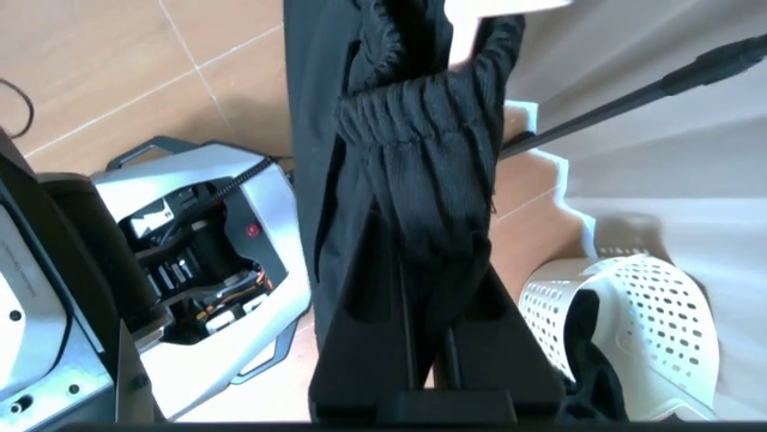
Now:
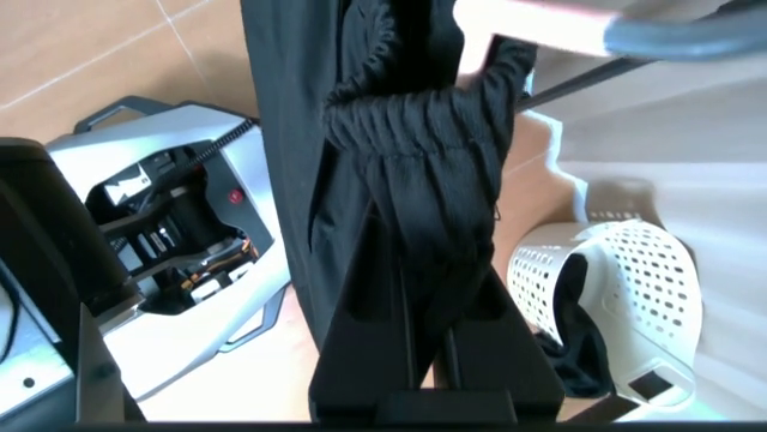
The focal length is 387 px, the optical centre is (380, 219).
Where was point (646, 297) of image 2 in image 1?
[661, 334]
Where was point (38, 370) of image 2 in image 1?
[83, 377]
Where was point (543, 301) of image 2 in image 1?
[554, 337]
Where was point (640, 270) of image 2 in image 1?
[653, 306]
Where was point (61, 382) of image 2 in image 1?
[102, 389]
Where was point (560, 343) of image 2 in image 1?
[572, 380]
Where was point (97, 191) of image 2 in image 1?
[124, 224]
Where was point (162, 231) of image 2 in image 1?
[181, 262]
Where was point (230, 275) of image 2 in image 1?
[244, 307]
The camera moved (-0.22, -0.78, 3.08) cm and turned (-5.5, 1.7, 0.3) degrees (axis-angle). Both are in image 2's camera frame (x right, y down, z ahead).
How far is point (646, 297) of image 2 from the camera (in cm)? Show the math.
In image 1: (661, 334)
Lens distortion: small
With the camera's turn undone = (661, 334) rotated by (5.5, -1.7, -0.3) degrees = (638, 291)
Parallax in x = 638 − 646 = -8 px, too small to triangulate
Depth ≈ 104.9 cm
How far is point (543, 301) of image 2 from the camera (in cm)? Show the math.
In image 1: (554, 337)
Lens distortion: small
With the camera's turn undone = (554, 337) rotated by (5.5, -1.7, -0.3) degrees = (537, 295)
Parallax in x = 537 − 543 = -6 px, too small to triangulate
Depth ≈ 92.8 cm
